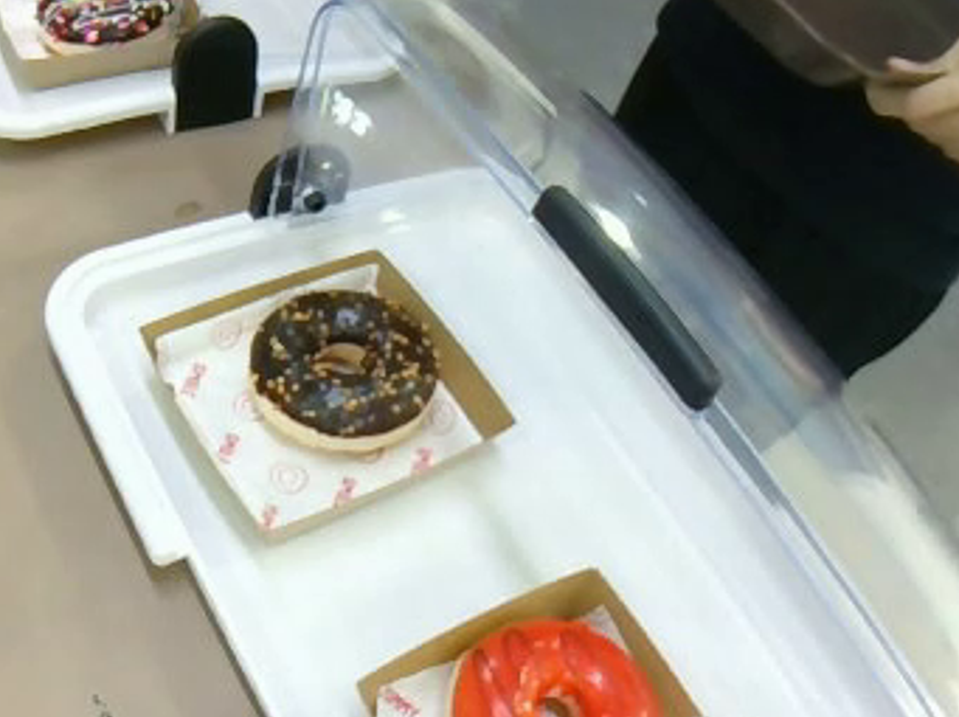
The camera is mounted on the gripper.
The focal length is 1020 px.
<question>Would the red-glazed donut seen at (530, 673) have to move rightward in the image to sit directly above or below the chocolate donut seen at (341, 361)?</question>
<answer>no</answer>
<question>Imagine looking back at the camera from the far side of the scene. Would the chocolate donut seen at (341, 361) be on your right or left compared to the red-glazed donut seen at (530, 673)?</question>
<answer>right</answer>
